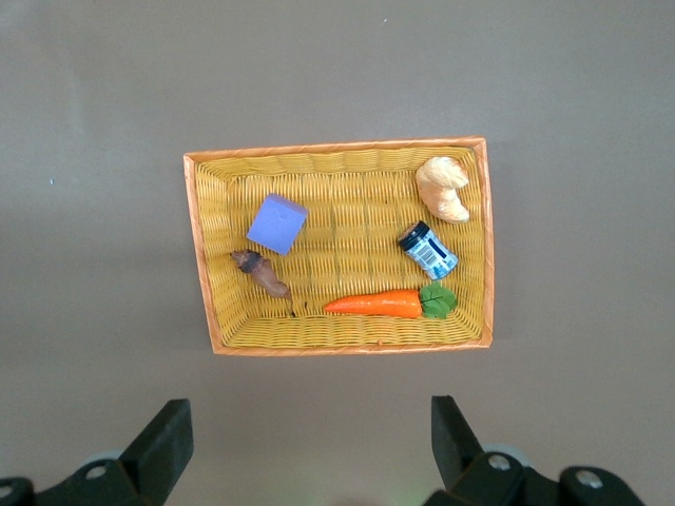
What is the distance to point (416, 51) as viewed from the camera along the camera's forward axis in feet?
1.84

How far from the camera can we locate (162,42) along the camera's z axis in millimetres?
578

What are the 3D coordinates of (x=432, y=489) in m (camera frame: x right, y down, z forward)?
(0.152, 0.385, 0.663)

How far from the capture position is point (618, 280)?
59.4cm

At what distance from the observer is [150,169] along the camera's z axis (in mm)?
607

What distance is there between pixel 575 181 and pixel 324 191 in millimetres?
358

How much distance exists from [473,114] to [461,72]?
6.0cm

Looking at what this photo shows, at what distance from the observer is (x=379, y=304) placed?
0.59 meters

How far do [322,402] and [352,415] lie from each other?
5.4 cm

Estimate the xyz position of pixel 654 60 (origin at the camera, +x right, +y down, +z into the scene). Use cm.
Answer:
(42.4, -26.2, 54.5)

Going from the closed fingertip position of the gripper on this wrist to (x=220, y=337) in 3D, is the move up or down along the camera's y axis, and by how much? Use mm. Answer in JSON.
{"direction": "down", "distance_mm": 57}

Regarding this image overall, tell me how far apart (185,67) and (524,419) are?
737mm

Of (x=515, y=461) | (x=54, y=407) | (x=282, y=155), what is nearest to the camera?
(x=515, y=461)

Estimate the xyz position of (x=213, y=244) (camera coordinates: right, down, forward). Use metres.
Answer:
(-0.175, -0.015, 0.566)

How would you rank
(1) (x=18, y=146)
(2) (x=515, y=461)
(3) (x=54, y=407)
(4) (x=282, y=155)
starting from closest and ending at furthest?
1. (2) (x=515, y=461)
2. (4) (x=282, y=155)
3. (1) (x=18, y=146)
4. (3) (x=54, y=407)

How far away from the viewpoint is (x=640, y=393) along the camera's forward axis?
0.62 metres

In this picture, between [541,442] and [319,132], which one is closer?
[319,132]

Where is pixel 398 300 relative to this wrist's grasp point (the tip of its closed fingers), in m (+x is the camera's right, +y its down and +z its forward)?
(0.094, 0.006, 0.421)

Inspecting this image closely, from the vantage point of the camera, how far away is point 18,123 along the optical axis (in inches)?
23.92

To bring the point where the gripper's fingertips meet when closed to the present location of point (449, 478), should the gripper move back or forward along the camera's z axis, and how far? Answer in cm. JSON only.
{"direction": "back", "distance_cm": 4.2}

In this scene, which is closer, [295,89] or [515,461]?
[515,461]

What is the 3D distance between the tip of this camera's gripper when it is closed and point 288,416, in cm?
53.7

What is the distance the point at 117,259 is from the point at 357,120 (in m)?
0.42

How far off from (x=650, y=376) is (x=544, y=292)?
0.695 ft

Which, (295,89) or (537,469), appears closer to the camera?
(295,89)

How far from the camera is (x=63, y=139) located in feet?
1.99

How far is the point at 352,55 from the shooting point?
567mm
